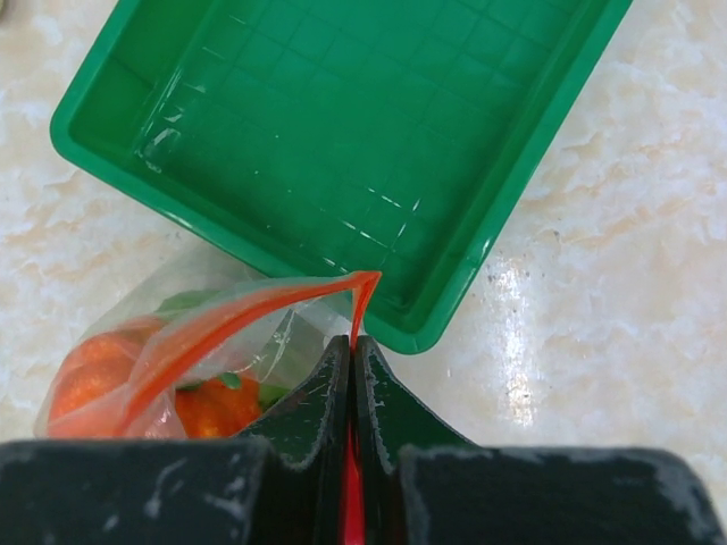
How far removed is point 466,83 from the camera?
1.060 ft

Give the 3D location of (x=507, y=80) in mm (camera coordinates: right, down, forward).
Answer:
(94, -127, 322)

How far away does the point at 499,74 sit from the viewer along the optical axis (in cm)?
32.2

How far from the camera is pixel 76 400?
0.590 ft

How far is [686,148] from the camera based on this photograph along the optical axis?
1.047ft

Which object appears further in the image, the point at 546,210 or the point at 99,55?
the point at 546,210

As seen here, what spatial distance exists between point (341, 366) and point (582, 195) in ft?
0.876

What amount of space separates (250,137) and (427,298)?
0.158 metres

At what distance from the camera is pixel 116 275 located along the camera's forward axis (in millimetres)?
333

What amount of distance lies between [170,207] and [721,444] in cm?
37.5

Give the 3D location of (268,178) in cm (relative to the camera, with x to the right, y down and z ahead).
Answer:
(-6.3, -6.2, 32.7)

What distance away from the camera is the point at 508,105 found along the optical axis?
1.055 ft

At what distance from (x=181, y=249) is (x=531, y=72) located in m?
0.260

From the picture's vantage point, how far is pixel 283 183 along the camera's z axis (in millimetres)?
327

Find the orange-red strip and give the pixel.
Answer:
(231, 321)

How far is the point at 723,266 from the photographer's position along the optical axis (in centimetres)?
31.8

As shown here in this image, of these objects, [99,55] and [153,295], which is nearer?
[99,55]
